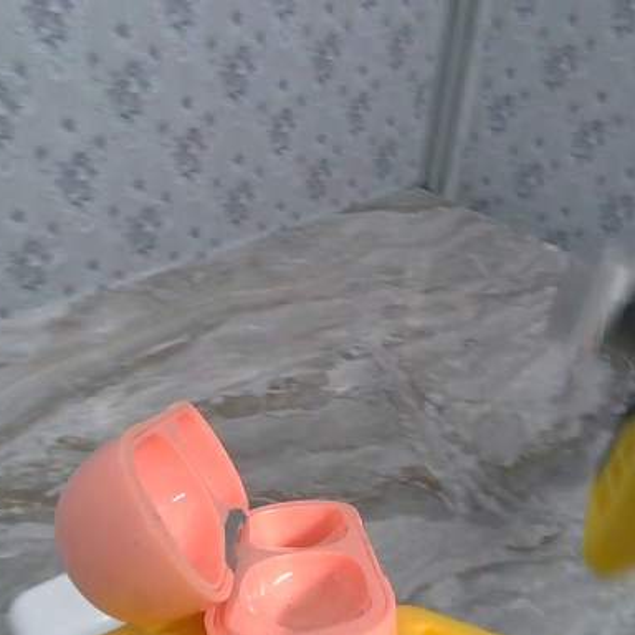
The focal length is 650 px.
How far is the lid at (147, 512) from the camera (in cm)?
7.3
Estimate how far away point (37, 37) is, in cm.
48.6
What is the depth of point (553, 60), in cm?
72.7
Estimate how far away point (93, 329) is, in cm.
55.8
